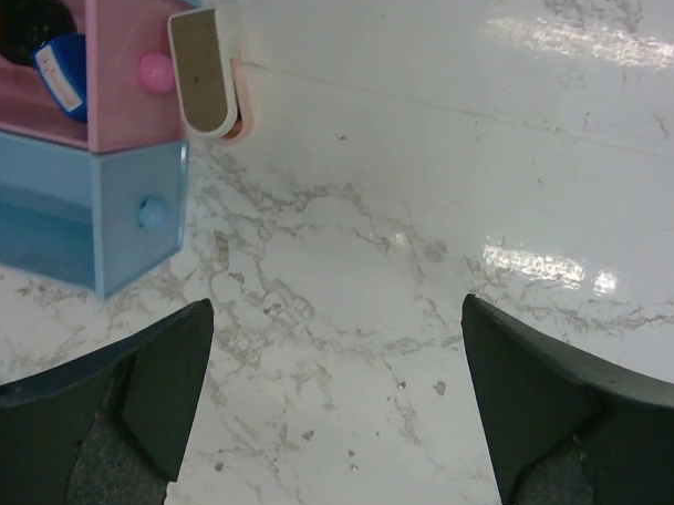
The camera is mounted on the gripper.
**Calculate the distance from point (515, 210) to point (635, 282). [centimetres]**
7.9

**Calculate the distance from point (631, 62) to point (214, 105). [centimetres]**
20.5

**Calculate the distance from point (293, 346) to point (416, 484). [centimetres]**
13.6

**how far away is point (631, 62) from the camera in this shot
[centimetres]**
20.8

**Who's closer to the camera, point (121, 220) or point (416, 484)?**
point (121, 220)

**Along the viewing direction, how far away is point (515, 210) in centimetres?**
23.9

